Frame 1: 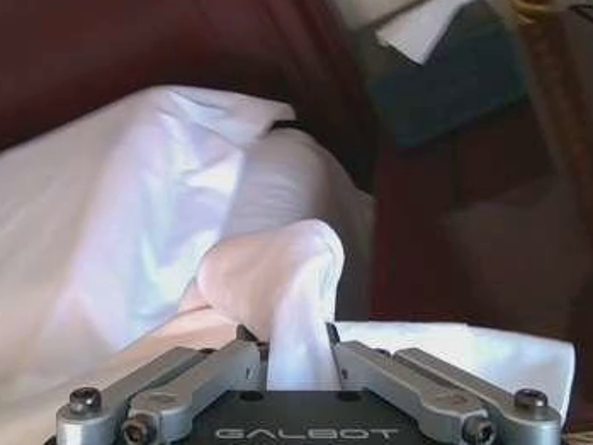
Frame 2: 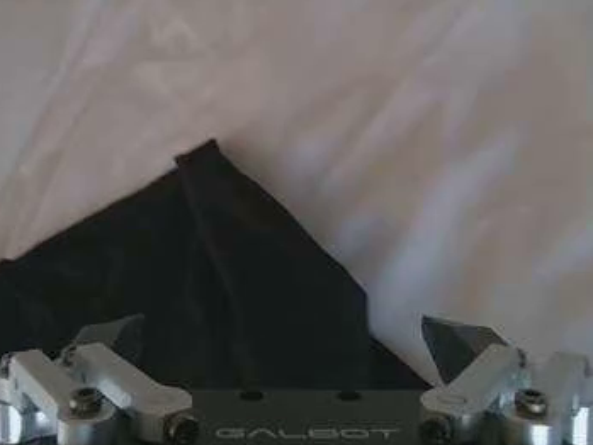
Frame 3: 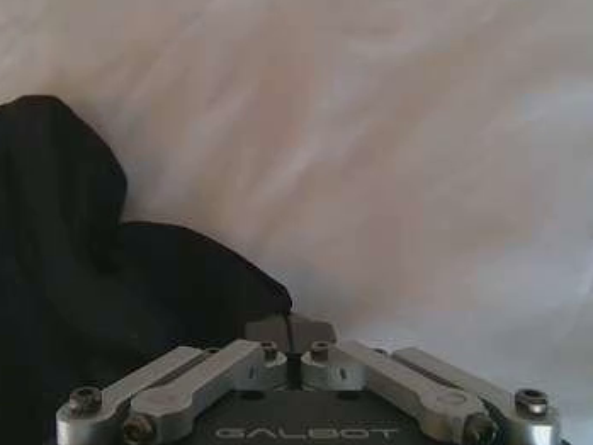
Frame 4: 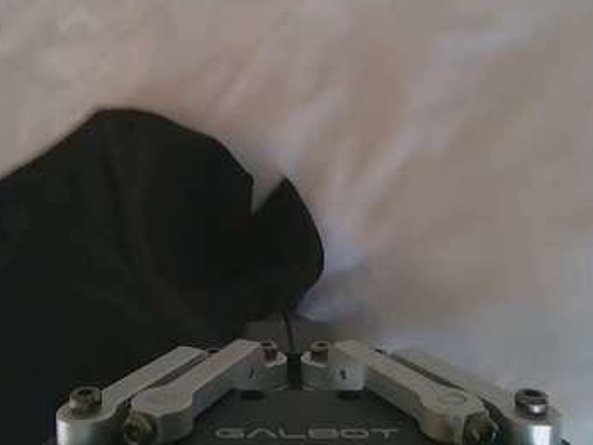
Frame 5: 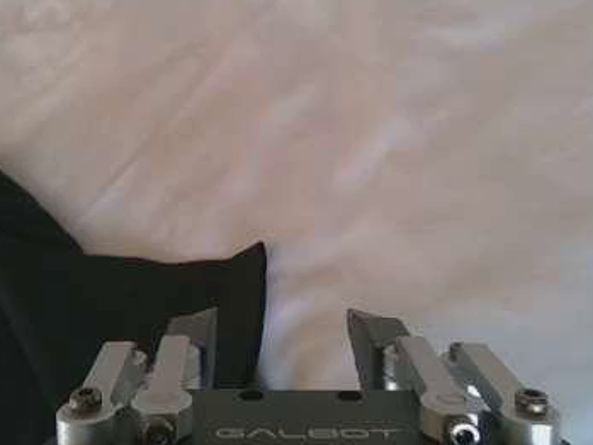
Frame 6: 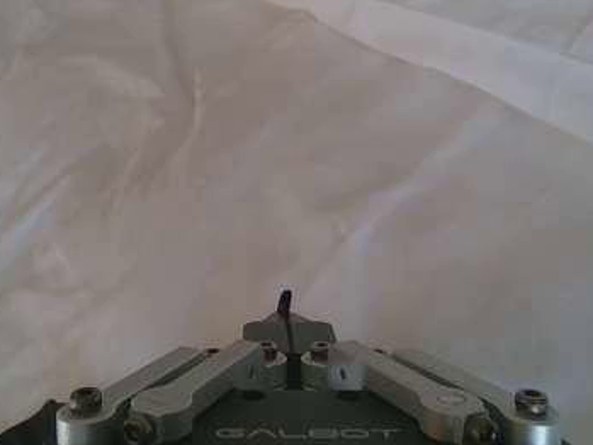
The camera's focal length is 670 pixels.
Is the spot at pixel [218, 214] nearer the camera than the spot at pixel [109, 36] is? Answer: Yes
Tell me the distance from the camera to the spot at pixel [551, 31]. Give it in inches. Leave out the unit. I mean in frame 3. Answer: 10.1
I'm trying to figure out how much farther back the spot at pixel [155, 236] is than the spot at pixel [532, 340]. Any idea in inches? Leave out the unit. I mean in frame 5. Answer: 3.5
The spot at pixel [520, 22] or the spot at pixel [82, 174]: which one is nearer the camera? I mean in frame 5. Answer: spot at pixel [520, 22]
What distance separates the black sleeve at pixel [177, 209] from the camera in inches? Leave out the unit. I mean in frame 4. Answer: 13.3
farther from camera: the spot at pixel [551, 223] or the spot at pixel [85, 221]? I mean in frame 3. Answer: spot at pixel [85, 221]
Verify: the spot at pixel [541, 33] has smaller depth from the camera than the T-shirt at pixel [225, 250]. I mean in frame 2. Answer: Yes
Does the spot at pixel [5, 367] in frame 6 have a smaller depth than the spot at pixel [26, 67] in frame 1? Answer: Yes
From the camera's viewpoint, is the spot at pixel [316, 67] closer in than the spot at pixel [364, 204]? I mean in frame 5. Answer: No
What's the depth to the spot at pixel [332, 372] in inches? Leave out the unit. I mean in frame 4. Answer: 6.5
